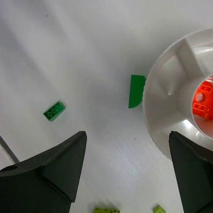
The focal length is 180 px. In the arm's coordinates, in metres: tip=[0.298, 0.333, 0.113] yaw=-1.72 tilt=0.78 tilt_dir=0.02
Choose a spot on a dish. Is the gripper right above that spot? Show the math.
Dish: pixel (156, 120)
Where the gripper would land: (141, 114)
Gap right in the image ≈ 0.024 m
Gap up in the image ≈ 0.006 m (as if seen from straight overhead; perspective puts the point's pixel below the landing spot)
Image right, in the arm's axes = (cos(yaw), sin(yaw)) = (cos(-1.72), sin(-1.72)) = (-0.149, -0.989)
Image up, in the arm's axes = (-sin(yaw), cos(yaw)) = (0.989, -0.149)
Move = gap right × image right + gap up × image up = 0.024 × (-0.149, -0.989) + 0.006 × (0.989, -0.149) = (0.002, -0.025) m
Goal = tip + move = (0.298, 0.333) + (0.002, -0.025) = (0.300, 0.308) m
Length of the move = √(0.002² + (-0.025)²) = 0.025 m
Lined up (within 0.02 m)? 0.025 ≥ 0.02, so no
